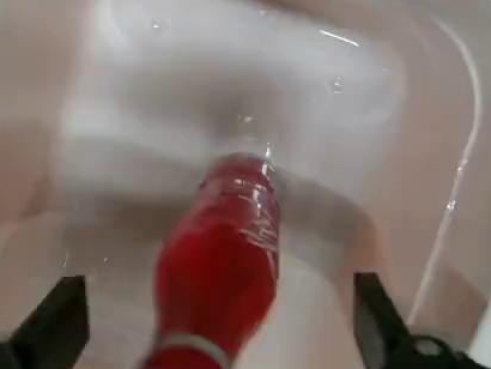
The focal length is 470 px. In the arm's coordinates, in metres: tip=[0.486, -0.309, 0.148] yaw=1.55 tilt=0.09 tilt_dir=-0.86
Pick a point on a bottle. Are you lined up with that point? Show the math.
Bottle: pixel (224, 258)
Where the gripper would land: (230, 251)
Error right in the picture ≈ -0.002 m
Error up in the picture ≈ -0.001 m
Picture right, in the arm's axes = (cos(yaw), sin(yaw)) = (cos(1.55), sin(1.55)) = (0.021, 1.000)
Picture up, in the arm's axes = (-sin(yaw), cos(yaw)) = (-1.000, 0.021)
Move = error right · picture right + error up · picture up = -0.002 · (0.021, 1.000) + (-0.001) · (-1.000, 0.021) = (0.001, -0.002) m
New position = tip + move = (0.486, -0.309) + (0.001, -0.002) = (0.487, -0.311) m
Distance to move = √(0.001² + (-0.002)²) = 0.002 m
Lined up (within 0.02 m)? 0.002 < 0.02, so yes
